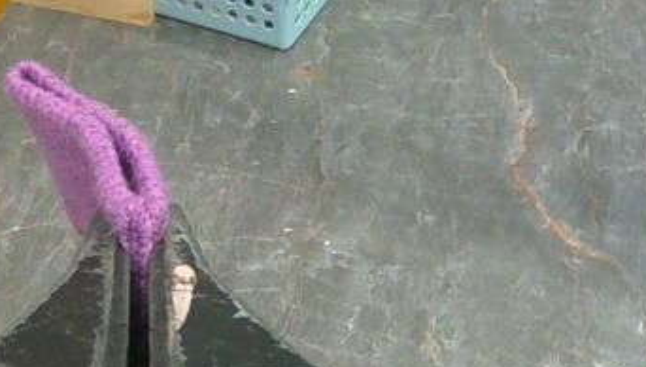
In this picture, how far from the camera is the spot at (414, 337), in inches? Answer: 17.6 inches or so.
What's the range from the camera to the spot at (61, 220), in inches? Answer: I'd estimate 19.2 inches.
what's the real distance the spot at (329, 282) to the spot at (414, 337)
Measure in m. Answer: Around 0.053 metres, point to point.
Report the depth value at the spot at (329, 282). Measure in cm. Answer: Estimated at 46.7 centimetres.
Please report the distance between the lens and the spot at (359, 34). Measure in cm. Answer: About 61.7 centimetres.
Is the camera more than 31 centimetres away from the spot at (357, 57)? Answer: yep
